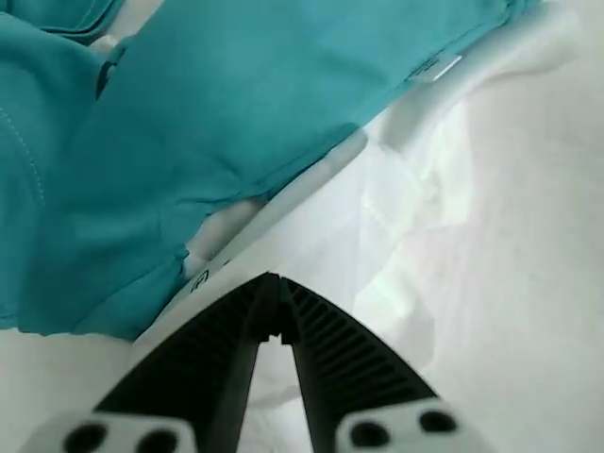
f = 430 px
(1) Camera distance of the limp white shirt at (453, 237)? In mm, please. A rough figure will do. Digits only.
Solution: 181
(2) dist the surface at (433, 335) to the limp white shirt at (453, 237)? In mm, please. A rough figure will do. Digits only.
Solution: 44
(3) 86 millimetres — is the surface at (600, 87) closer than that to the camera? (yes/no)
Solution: no
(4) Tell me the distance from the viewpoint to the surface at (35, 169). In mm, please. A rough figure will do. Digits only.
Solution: 172
